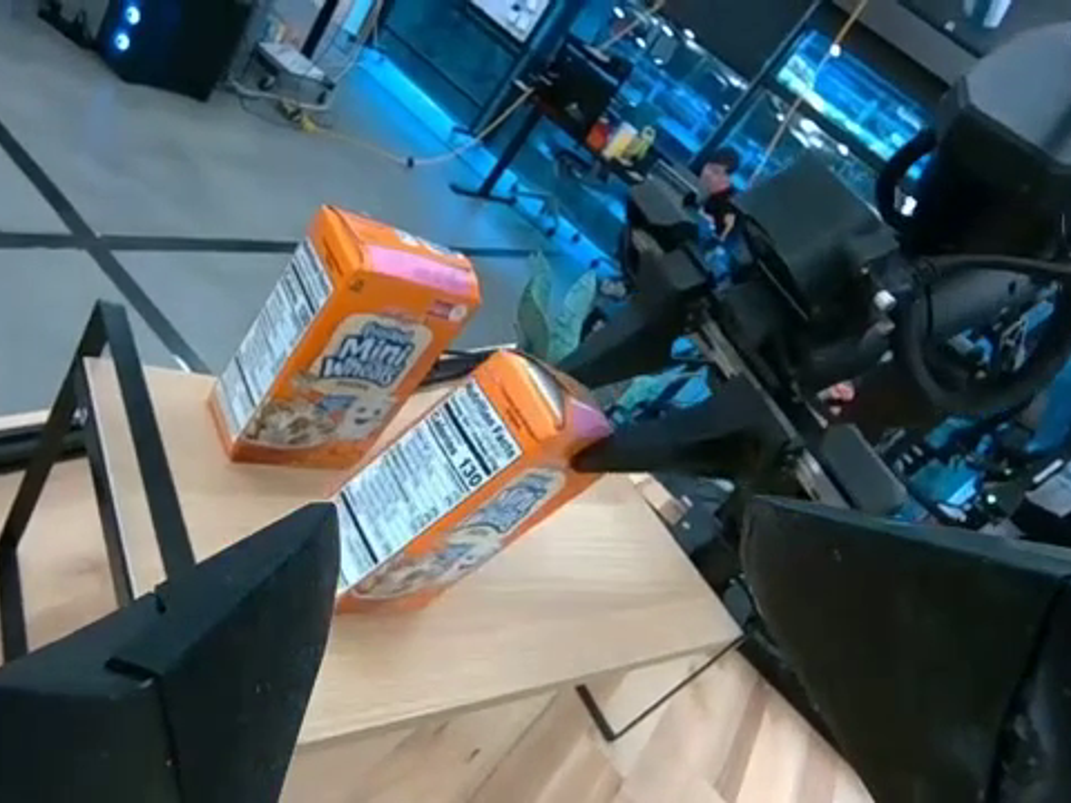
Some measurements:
width across the orange box at 373,300 - 7.9cm
